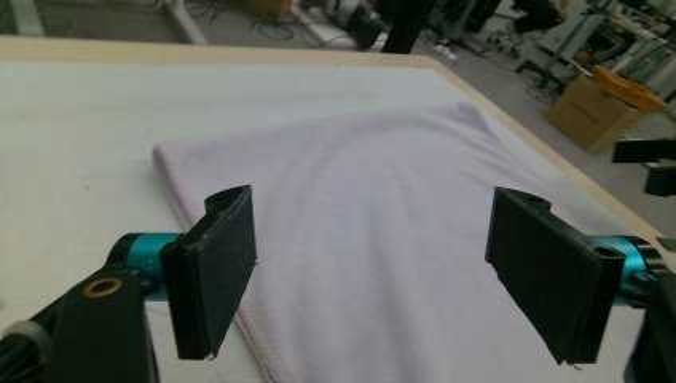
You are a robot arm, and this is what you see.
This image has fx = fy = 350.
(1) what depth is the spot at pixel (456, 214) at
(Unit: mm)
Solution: The depth is 296 mm.
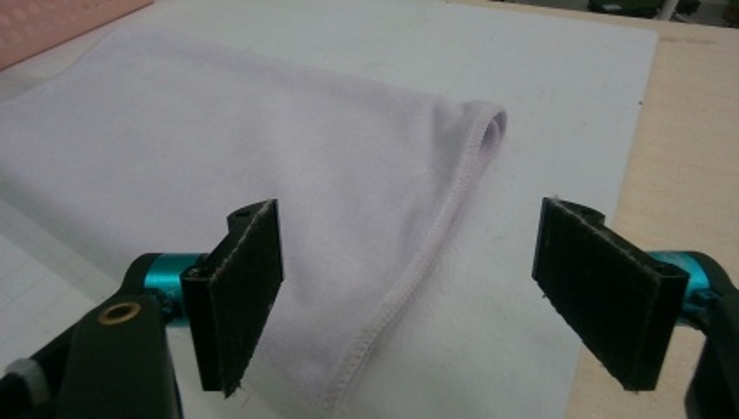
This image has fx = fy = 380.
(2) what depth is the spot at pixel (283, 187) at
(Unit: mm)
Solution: The depth is 225 mm.
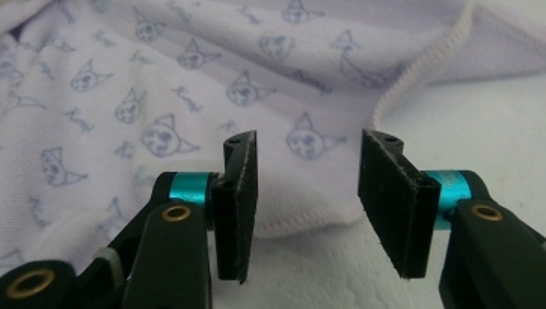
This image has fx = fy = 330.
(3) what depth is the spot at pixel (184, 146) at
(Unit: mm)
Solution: The depth is 169 mm.
